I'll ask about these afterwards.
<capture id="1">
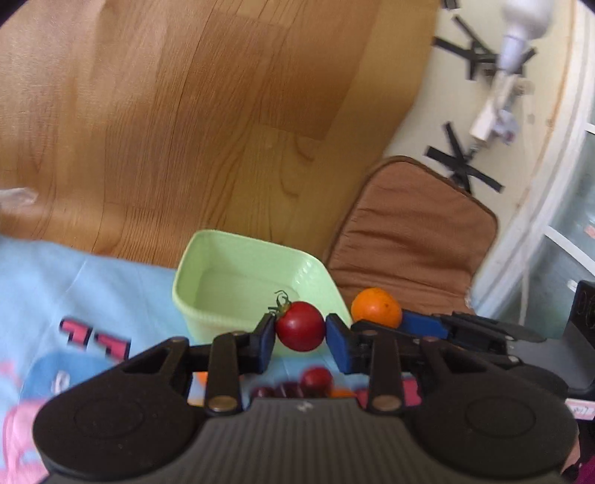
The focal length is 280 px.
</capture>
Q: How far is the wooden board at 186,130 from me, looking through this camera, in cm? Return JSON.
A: {"value_cm": 27.0}
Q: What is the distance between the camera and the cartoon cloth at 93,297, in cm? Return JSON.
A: {"value_cm": 21.8}
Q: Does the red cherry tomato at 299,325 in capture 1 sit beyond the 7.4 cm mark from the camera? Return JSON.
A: {"value": true}
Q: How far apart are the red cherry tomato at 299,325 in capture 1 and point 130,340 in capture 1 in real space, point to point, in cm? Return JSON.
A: {"value_cm": 16.9}
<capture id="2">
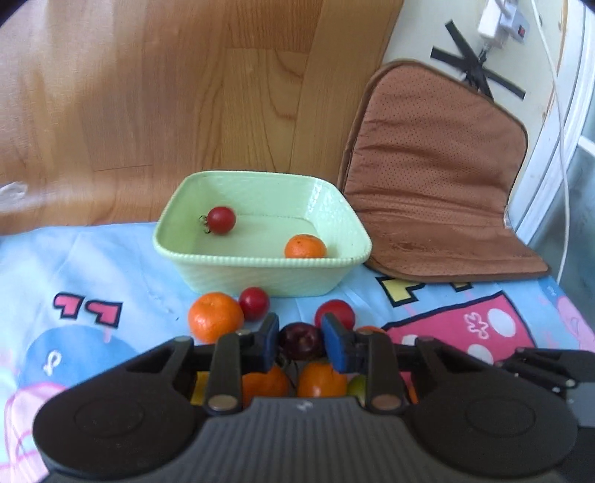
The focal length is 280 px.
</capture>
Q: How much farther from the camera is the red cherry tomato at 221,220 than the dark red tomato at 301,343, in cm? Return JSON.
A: {"value_cm": 12.9}
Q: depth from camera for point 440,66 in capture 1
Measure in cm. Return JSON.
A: {"value_cm": 29.2}
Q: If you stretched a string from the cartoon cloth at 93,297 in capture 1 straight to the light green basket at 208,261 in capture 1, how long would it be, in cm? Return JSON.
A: {"value_cm": 14.8}
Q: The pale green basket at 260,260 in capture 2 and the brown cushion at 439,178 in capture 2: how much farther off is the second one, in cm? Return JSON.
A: {"value_cm": 19.8}
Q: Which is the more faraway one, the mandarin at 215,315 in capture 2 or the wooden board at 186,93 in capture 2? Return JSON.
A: {"value": "wooden board"}
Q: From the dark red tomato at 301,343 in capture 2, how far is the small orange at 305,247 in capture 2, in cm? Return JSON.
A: {"value_cm": 10.6}
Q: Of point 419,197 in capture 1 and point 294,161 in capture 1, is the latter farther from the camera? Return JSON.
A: {"value": false}
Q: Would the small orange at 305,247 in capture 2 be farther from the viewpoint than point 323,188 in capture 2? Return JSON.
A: {"value": false}
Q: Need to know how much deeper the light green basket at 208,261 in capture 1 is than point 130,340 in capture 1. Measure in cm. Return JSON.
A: {"value_cm": 12.3}
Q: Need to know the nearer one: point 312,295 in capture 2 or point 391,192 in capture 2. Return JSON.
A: {"value": "point 312,295 in capture 2"}
